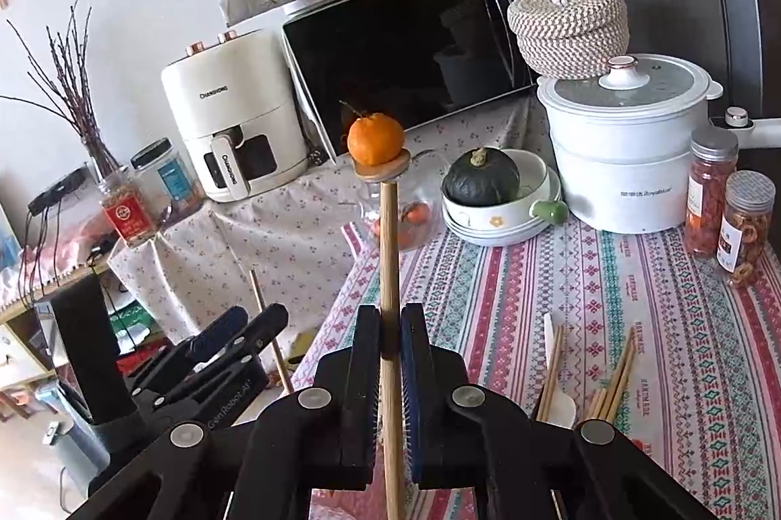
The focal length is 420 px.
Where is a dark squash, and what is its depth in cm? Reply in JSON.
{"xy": [485, 176], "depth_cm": 52.2}
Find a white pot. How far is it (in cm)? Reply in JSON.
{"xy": [620, 128], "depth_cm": 38.5}
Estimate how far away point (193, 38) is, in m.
0.805
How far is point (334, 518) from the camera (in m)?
0.270
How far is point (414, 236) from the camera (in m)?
0.625
